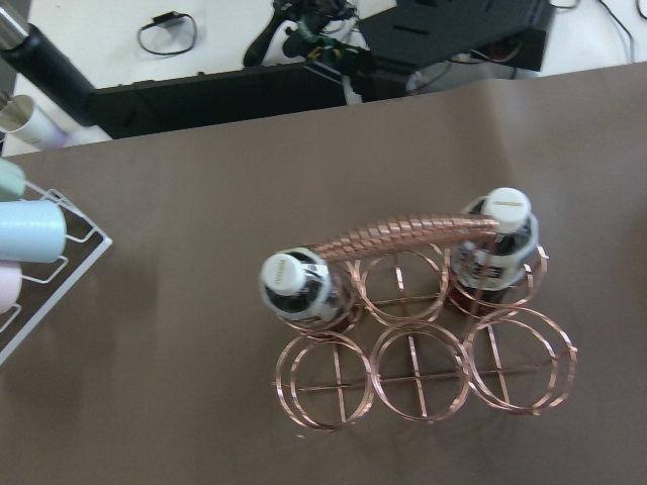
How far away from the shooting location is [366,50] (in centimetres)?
69.5

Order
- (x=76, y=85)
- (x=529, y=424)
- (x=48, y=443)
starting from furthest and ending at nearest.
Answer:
(x=76, y=85) > (x=48, y=443) > (x=529, y=424)

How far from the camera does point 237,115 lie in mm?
714

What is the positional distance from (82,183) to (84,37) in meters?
0.417

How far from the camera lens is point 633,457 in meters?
0.459

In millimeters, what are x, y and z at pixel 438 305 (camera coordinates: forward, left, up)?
(530, -129, -68)

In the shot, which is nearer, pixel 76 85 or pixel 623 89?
pixel 623 89

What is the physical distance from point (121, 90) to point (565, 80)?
60.6 cm

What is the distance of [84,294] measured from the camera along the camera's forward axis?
0.612 meters

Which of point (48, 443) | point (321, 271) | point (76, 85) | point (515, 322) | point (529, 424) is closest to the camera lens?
point (321, 271)

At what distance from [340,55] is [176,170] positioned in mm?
296

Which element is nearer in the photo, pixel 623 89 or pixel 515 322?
pixel 515 322

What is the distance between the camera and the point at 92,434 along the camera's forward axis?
550mm

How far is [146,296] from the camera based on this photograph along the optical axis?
1.960ft

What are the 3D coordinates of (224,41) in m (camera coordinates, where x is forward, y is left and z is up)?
(0.853, 0.180, 0.369)

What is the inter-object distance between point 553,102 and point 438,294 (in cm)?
29.4

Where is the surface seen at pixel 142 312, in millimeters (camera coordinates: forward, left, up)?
(591, 228, -85)

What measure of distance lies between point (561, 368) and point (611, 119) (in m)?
0.313

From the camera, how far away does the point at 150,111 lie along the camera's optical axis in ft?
2.322

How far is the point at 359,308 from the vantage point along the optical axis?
0.540m

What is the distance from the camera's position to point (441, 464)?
0.484m

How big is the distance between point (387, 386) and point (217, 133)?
16.11 inches
